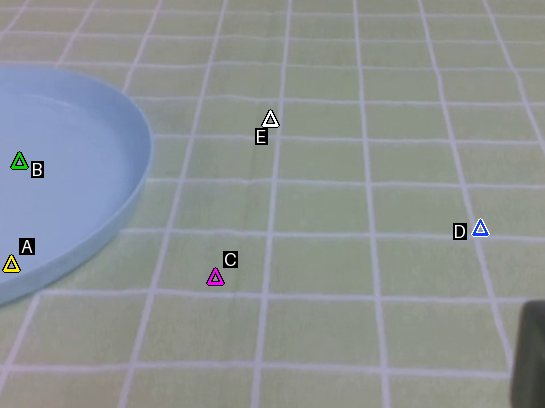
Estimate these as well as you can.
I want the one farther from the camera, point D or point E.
Point E.
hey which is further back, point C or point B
Point B.
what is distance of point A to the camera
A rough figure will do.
334 millimetres.
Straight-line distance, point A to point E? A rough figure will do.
172 millimetres.
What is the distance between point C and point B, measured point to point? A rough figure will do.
145 millimetres.
